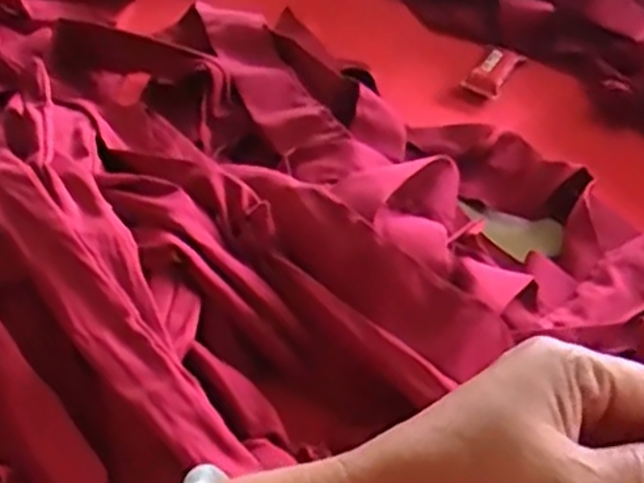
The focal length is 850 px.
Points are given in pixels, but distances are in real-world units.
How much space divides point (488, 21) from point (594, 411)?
0.473 metres

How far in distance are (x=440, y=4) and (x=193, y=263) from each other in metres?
0.393

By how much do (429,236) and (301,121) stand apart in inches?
5.59

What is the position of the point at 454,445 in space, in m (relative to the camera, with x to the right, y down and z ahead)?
(0.043, 0.066, 0.276)

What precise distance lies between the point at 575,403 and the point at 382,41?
0.458 m

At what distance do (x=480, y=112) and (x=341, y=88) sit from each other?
0.390 feet

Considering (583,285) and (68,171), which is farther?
(583,285)

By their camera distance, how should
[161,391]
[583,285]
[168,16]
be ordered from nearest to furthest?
[161,391]
[583,285]
[168,16]

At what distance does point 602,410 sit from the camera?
0.980ft

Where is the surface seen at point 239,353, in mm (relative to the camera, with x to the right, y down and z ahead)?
(-44, 59, 449)

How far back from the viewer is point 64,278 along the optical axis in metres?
0.400

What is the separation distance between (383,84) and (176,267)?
288mm

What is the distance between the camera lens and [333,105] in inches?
23.28

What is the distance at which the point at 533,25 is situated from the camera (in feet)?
2.265

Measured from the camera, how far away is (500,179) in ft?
1.887

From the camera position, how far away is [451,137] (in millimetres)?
596

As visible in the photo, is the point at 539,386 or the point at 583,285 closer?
the point at 539,386

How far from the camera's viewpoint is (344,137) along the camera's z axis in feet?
1.797

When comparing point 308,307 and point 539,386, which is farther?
point 308,307

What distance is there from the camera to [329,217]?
0.470 meters

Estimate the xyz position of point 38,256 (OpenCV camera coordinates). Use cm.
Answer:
(-13.8, 0.7, 41.4)

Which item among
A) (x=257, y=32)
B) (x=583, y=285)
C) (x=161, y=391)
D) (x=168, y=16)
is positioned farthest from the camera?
(x=168, y=16)

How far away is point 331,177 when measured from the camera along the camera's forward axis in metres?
0.506
